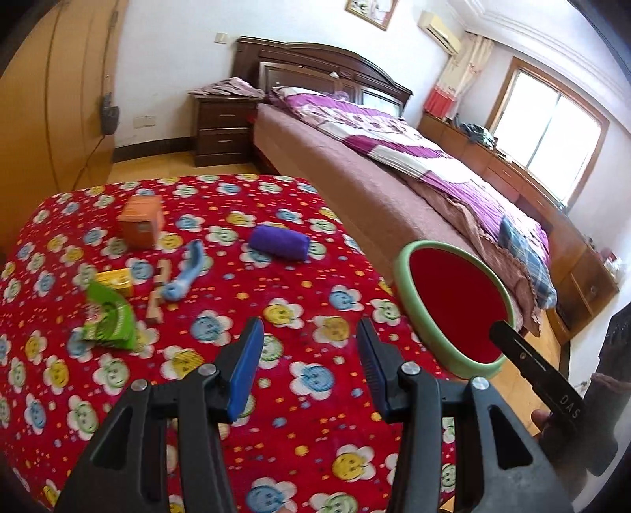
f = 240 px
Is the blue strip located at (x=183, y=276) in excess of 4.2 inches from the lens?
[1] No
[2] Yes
2
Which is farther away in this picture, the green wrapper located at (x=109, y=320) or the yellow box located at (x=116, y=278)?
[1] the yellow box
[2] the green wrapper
1
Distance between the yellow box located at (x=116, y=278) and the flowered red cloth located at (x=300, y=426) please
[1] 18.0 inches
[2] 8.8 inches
2
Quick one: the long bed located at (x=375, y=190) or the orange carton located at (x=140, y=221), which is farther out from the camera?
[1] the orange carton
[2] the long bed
2
